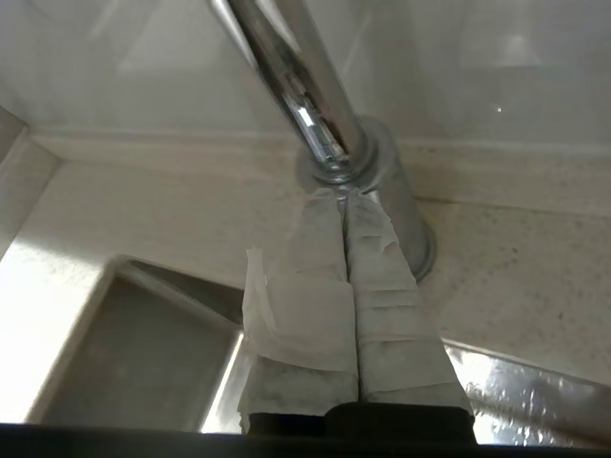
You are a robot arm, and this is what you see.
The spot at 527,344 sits 220 millimetres from the camera.
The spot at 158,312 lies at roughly 435 millimetres from the camera.
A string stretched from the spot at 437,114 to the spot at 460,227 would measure 77 millimetres.
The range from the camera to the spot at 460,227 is 261 millimetres.
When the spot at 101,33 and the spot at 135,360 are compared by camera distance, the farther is the spot at 135,360.
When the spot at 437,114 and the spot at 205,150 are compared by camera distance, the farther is the spot at 205,150.
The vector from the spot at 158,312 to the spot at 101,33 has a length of 275 millimetres.
